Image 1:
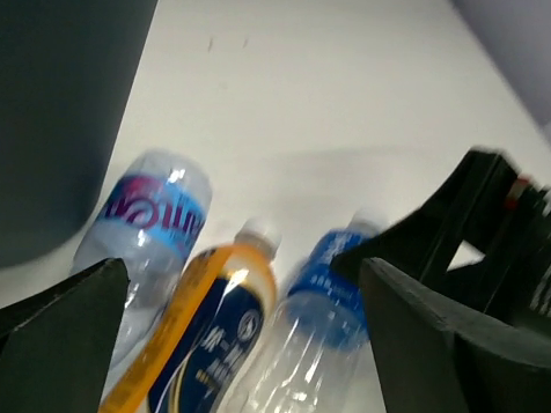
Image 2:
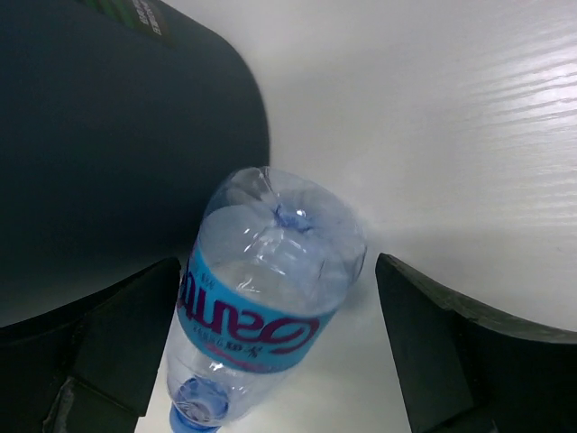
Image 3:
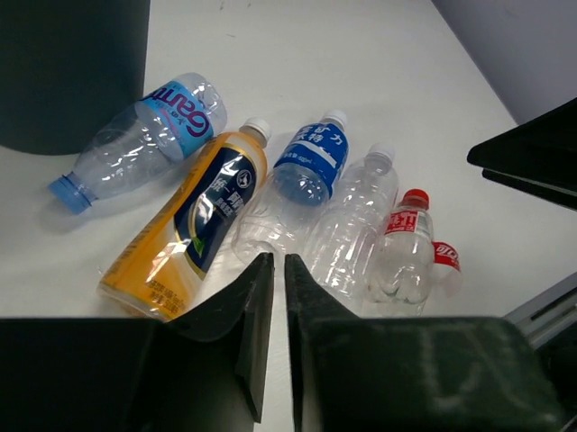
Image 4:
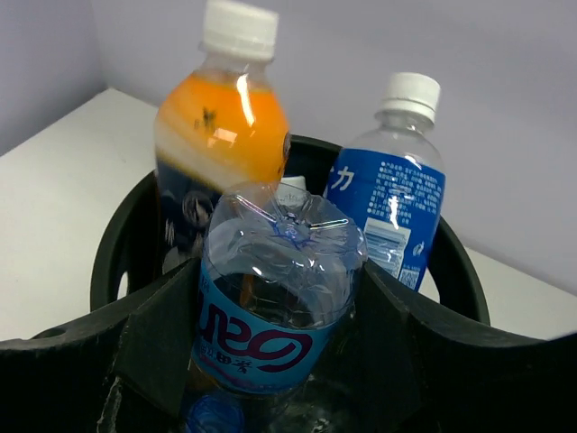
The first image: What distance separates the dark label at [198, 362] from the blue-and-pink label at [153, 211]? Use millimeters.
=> 90 millimetres
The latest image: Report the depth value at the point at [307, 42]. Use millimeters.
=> 460 millimetres
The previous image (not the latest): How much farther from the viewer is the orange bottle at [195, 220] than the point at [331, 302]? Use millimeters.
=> 180 millimetres
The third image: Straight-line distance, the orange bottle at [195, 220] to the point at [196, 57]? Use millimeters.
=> 247 millimetres
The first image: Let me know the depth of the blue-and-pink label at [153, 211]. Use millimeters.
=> 264 millimetres
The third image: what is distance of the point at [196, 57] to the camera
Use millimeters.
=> 418 millimetres
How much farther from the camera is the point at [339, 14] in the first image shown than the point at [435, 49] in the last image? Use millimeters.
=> 179 millimetres
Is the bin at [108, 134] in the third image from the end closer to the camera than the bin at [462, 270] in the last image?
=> Yes
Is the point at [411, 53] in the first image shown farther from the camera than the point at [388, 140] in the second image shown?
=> Yes
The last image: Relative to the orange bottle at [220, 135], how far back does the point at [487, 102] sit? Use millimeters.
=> 271 millimetres
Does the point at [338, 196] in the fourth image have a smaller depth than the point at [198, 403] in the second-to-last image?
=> No
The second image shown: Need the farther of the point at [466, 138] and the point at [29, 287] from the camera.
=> The point at [466, 138]
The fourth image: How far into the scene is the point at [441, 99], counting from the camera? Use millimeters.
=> 444 millimetres
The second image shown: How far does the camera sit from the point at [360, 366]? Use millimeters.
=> 171 millimetres
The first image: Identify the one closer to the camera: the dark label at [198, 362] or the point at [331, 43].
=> The dark label at [198, 362]
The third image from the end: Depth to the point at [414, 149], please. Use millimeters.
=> 151 millimetres
